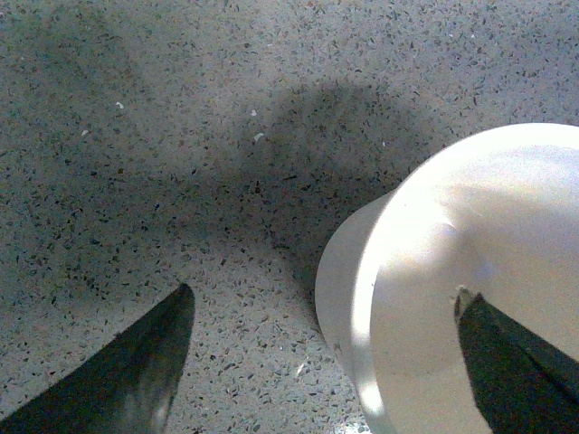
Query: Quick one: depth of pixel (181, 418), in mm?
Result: Approx. 149 millimetres.
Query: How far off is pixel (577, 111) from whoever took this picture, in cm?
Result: Approx. 17.7 centimetres.
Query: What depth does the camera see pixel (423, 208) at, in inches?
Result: Approx. 6.3 inches.
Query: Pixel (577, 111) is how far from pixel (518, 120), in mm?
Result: Approx. 31 millimetres.
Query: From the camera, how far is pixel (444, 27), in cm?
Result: Approx. 17.8 centimetres.
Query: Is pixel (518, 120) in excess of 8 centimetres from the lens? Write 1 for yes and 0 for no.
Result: 1
